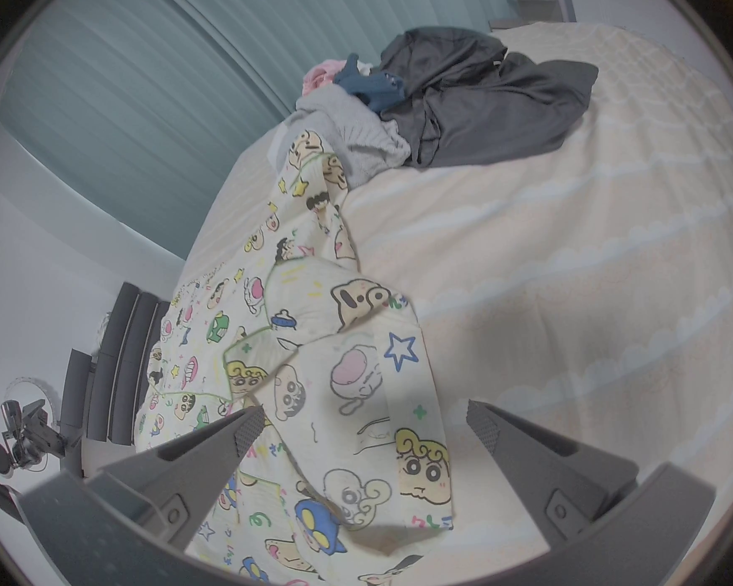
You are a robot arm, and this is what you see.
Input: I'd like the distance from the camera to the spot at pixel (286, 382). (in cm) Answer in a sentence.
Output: The spot at pixel (286, 382) appears at a camera distance of 17.9 cm.
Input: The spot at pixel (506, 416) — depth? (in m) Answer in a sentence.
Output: The distance from the camera to the spot at pixel (506, 416) is 0.065 m.
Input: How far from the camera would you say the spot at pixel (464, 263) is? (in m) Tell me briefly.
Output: The depth of the spot at pixel (464, 263) is 0.155 m.
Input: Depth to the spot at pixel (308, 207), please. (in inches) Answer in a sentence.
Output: In camera coordinates, the spot at pixel (308, 207) has a depth of 9.8 in.
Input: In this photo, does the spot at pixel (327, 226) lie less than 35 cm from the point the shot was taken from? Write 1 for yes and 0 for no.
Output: 1
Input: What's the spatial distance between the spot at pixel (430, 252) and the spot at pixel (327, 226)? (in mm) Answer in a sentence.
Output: The spot at pixel (430, 252) and the spot at pixel (327, 226) sit about 109 mm from each other.
